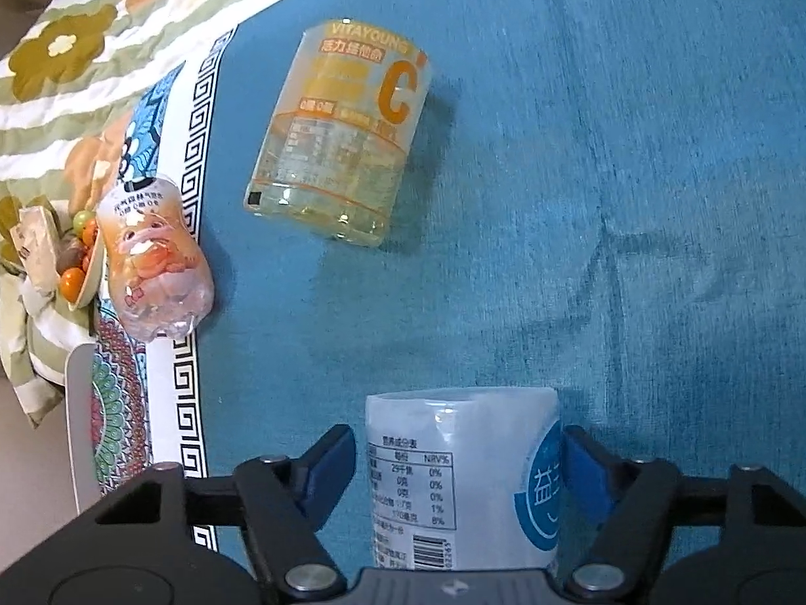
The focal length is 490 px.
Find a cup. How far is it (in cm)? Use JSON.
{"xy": [466, 483], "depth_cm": 12.3}
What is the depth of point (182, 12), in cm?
66.3
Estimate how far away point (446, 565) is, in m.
0.121
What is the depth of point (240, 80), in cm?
27.1
